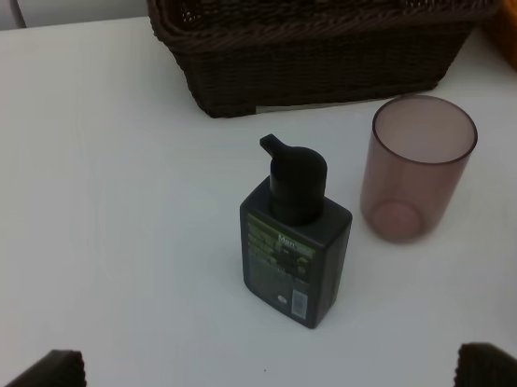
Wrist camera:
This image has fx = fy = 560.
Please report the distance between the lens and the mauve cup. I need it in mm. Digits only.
410
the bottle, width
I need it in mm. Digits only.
66
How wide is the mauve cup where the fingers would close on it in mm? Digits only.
65
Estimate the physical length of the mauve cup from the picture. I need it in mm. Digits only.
110
